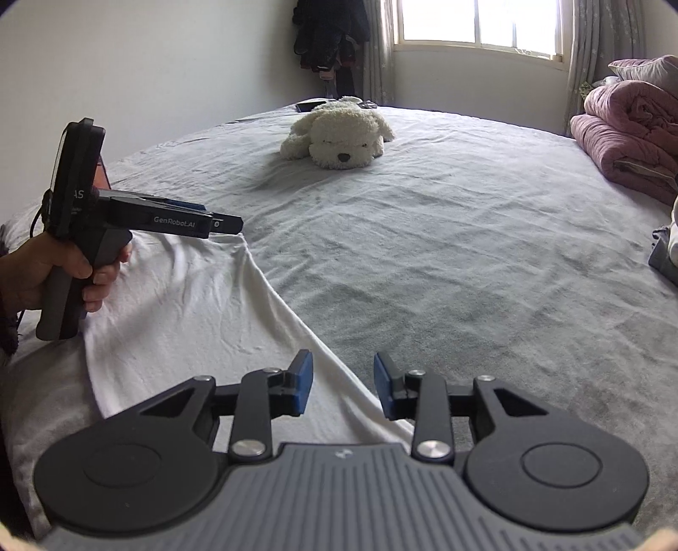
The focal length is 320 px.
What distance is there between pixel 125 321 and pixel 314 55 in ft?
8.29

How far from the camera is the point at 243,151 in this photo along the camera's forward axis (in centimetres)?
68.5

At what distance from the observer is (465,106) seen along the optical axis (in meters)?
2.05

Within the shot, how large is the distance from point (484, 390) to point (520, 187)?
0.49 meters

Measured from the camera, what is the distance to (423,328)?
0.21m

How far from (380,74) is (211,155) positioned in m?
2.07

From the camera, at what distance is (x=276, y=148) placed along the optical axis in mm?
687

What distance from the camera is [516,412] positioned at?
0.07 metres

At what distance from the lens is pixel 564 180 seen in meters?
0.50

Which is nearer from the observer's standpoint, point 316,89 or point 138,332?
point 138,332

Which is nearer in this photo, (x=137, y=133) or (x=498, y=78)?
(x=137, y=133)

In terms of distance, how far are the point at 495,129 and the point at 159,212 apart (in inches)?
45.90

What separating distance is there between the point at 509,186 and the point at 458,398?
47.7 centimetres

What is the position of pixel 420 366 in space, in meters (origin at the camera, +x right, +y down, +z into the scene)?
(0.050, 0.054, 0.189)

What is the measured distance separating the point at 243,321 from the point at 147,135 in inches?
73.12

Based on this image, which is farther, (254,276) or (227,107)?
(227,107)

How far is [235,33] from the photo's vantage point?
1.60 m

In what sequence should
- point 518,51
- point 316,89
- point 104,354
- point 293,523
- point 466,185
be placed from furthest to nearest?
1. point 316,89
2. point 518,51
3. point 466,185
4. point 104,354
5. point 293,523

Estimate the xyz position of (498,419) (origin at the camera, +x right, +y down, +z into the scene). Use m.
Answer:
(0.036, 0.032, 0.061)

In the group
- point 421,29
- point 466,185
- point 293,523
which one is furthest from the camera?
point 421,29

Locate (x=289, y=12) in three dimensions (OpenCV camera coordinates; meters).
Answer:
(-0.421, -2.186, 1.850)

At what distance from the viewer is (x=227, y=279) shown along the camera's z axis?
267 millimetres

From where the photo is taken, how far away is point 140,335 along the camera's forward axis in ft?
0.69
